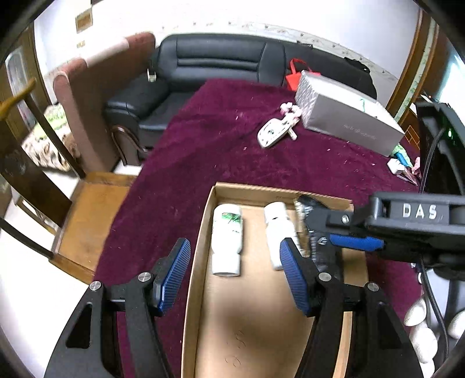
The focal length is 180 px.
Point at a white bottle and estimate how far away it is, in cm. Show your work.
Position in the image: (280, 227)
Edges: (266, 237), (296, 232)
Apparent span = √((296 - 266)² + (237 - 232)²) = 30 px
True span ≈ 3.4 cm
Distance from the camera = focal length · true span / apparent span = 180 · 3.4 / 30 = 20.4 cm
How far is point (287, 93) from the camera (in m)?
0.460
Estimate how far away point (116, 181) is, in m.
0.559
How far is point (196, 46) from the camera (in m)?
0.918
